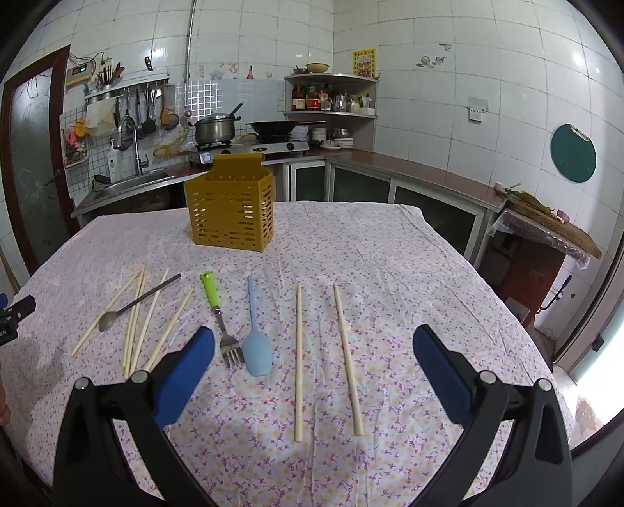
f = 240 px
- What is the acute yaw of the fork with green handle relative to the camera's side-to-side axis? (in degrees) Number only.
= 60
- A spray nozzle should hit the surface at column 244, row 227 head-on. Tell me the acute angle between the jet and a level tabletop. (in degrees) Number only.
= 1
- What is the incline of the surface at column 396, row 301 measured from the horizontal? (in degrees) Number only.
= 0
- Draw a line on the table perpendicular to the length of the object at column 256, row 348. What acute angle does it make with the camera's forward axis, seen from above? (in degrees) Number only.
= 76
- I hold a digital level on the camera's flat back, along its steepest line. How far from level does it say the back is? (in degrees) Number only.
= 58
